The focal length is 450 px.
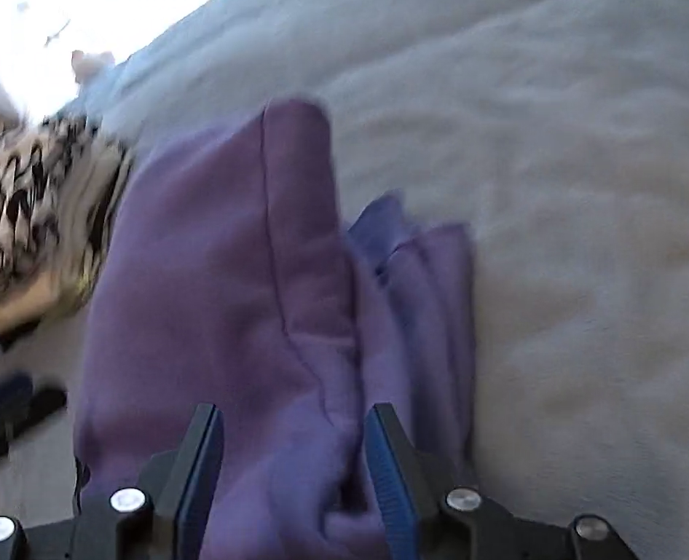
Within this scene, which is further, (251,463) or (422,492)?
(251,463)

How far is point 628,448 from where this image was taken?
0.578 ft

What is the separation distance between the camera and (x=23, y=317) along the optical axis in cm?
46.6

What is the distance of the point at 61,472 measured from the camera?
0.33 meters

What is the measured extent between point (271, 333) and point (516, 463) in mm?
139

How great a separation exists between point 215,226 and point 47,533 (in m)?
0.16

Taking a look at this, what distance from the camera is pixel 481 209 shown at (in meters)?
0.29

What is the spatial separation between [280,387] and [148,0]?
1.30 metres

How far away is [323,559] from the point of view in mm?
136

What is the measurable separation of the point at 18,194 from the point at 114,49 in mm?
1007

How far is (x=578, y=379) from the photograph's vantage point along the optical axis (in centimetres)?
20.9

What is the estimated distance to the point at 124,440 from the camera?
191 millimetres

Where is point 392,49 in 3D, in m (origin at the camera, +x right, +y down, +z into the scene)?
(0.058, -0.255, 0.445)

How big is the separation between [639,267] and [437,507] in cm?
22.1

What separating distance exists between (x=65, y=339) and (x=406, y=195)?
41.2cm

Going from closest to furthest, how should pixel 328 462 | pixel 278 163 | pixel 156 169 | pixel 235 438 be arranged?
pixel 328 462 → pixel 235 438 → pixel 278 163 → pixel 156 169

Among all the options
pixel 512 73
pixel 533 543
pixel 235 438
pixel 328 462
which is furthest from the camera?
pixel 512 73

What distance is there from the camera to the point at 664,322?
19.9 centimetres

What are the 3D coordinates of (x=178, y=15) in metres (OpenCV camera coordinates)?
(-0.455, -0.776, 1.064)

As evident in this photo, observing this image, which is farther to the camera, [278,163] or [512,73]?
[512,73]

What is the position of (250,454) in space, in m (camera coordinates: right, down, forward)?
(-0.039, 0.074, 0.177)

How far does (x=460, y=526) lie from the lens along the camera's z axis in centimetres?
6.9

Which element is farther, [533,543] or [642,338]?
[642,338]
